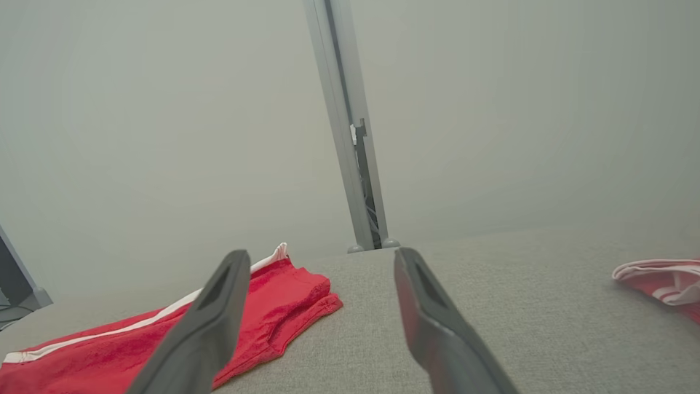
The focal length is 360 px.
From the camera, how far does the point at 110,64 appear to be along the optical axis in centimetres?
63.6

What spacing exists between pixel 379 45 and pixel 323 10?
0.113 meters

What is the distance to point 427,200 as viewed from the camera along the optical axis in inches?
27.68

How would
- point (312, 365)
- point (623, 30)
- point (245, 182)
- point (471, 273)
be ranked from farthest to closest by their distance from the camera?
point (245, 182) > point (623, 30) > point (471, 273) > point (312, 365)

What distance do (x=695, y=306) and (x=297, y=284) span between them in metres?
0.319

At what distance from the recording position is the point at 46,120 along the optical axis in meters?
0.678

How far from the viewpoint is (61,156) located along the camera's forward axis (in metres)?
0.708

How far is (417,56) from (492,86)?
0.134 metres

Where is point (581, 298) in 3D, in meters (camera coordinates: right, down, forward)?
(0.185, 0.082, 0.301)

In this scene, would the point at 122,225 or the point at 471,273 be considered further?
the point at 122,225

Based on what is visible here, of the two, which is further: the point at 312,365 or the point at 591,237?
the point at 591,237

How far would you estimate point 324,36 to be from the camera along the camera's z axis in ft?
2.026

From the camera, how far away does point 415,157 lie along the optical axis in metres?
0.675

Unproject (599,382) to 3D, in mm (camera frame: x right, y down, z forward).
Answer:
(153, 114, 227)

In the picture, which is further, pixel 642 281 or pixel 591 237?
pixel 591 237

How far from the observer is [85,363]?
10.55 inches

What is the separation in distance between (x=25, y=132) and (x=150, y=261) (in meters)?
0.387

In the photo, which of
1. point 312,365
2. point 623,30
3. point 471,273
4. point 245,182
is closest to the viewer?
point 312,365

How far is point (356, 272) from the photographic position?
0.412m

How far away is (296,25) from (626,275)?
56.9 cm

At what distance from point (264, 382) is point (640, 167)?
2.235 feet

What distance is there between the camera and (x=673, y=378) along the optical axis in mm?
221

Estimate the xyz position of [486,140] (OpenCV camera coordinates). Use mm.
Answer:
(236, -100, 647)
